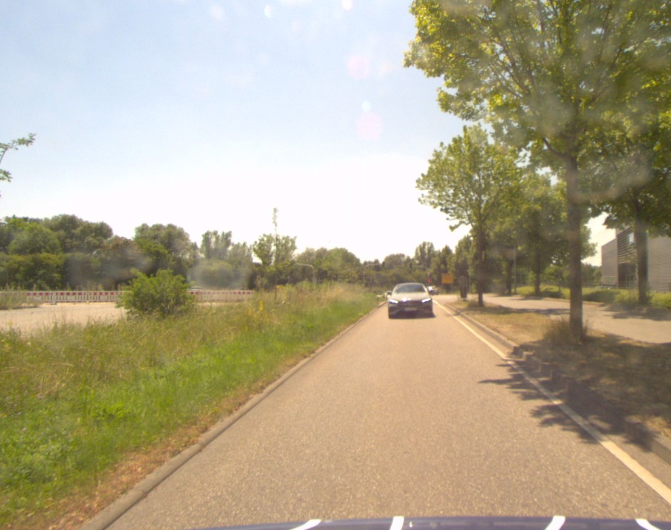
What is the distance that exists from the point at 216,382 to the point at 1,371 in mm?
2693

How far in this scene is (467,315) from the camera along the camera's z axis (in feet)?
55.8

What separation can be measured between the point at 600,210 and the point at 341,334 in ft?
48.4

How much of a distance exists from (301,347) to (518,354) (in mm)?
4799

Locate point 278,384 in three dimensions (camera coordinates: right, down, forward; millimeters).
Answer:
(-823, 1876, 7545)

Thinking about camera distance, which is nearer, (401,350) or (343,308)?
(401,350)

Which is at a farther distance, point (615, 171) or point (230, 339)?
point (615, 171)

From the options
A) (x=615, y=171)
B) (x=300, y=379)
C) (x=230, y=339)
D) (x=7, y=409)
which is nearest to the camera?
(x=7, y=409)

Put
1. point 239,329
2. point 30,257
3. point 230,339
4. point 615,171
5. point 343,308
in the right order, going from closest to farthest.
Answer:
point 230,339
point 239,329
point 615,171
point 343,308
point 30,257

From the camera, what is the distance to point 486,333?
1204 cm

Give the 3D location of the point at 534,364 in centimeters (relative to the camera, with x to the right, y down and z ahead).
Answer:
(327, 162, 728)

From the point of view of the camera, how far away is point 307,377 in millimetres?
8325

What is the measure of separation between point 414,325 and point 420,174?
985 centimetres

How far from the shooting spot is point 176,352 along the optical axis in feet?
33.0

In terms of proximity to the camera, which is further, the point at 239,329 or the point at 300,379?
the point at 239,329

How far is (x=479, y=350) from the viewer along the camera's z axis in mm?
9554

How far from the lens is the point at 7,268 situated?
3107 inches

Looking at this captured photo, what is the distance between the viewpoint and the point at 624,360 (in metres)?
6.97

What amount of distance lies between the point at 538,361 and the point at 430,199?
16.5 m

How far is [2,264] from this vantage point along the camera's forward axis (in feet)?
264

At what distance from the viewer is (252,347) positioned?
11172 millimetres

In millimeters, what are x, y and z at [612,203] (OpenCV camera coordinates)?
(10898, -2402, 17256)

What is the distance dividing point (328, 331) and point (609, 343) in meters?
7.71
